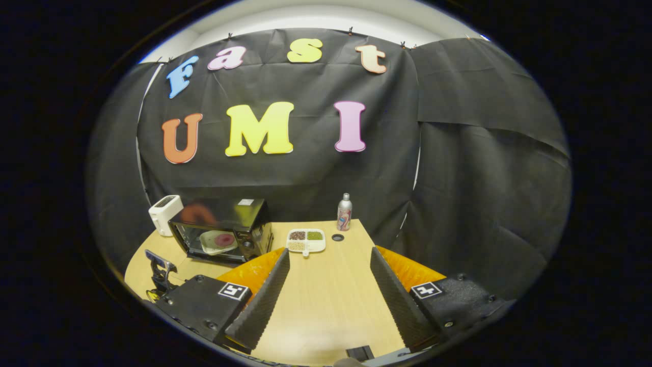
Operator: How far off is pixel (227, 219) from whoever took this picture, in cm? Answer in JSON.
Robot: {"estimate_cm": 43.9}
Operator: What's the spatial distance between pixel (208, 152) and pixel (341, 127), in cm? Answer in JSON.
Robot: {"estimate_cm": 68.8}
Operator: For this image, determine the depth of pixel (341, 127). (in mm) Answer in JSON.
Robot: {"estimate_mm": 744}
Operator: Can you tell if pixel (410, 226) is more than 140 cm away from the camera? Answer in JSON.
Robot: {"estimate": false}
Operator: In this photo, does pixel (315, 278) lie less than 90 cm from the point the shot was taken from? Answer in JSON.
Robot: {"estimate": true}
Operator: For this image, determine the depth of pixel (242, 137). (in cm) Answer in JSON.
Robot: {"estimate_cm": 69.5}
